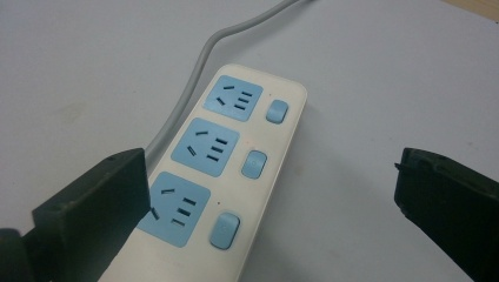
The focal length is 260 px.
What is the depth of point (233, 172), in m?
0.152
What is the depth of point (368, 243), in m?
0.159
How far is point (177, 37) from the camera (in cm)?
25.7
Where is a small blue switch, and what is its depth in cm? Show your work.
Position in the image: (226, 227)
Endpoints: (217, 246), (231, 214)
Apparent size = sqrt((231 - 217)^2 + (246 - 214)^2) = 35 px
True size: about 1.8 cm
Depth = focal length * true size / apparent size = 260 * 1.8 / 35 = 13.4 cm
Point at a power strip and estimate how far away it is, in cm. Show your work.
Position in the image: (213, 178)
Endpoints: (159, 162), (263, 212)
Apparent size = sqrt((263 - 159)^2 + (212 - 162)^2) = 115 px
True size: about 6.9 cm
Depth = focal length * true size / apparent size = 260 * 6.9 / 115 = 15.6 cm
